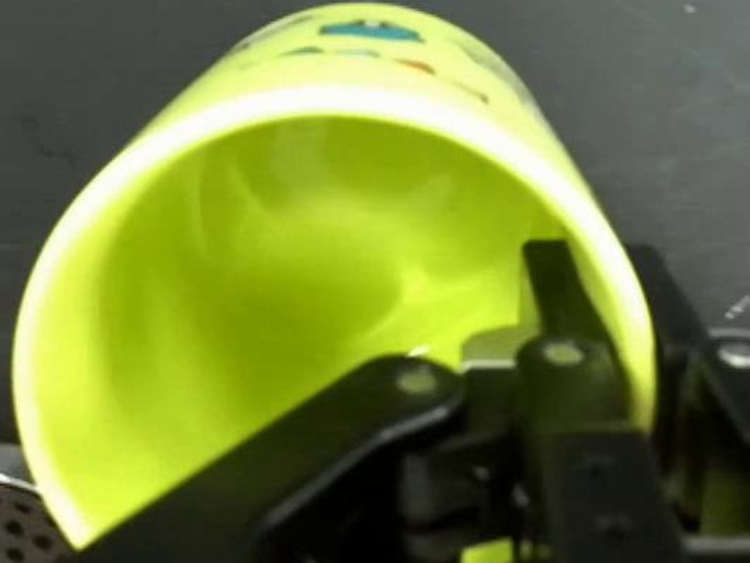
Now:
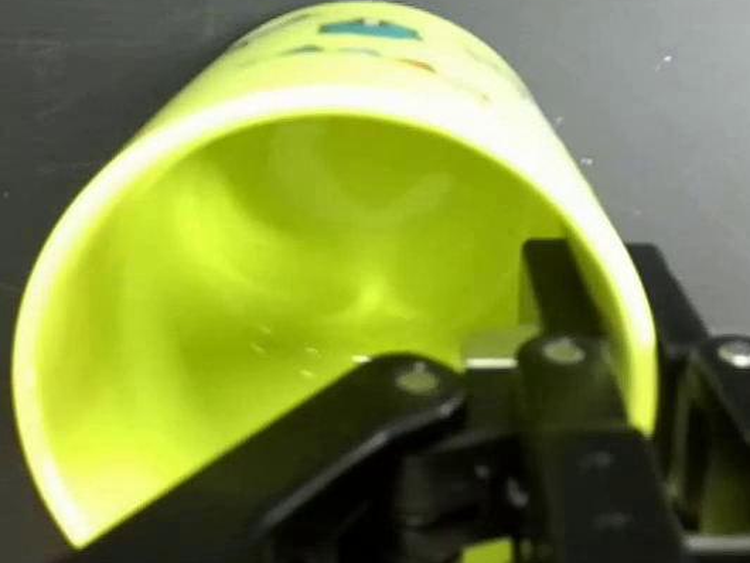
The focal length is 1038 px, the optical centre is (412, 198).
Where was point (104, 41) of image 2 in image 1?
[711, 150]
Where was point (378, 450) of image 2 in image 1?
on the gripper
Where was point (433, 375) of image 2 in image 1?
on the gripper
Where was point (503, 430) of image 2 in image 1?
on the gripper
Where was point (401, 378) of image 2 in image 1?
on the gripper
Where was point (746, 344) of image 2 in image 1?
on the gripper
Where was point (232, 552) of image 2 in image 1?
on the gripper
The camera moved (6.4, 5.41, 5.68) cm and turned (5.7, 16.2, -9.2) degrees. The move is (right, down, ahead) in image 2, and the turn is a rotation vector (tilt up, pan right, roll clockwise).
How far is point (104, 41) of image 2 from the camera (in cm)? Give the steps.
Match in image 1: (711, 150)
Lens distortion: small
Without the rotation = (711, 150) rotated by (-5.7, -16.2, 9.2) degrees = (406, 277)
Parallax in x = 406 - 104 = 302 px
Pixels from centre = 406 - 412 = -6 px
Depth = (focal length * move right - pixels from centre * move ahead) / parallax = (1038 * 6.4 - (-6) * 5.68) / 302 = (6643.2 - (-34.08)) / 302 = 6677.28 / 302 = 22.1 cm
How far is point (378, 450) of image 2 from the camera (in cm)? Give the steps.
Match in image 1: it moves with the camera, so can't triangulate
Depth ~ 10.9 cm
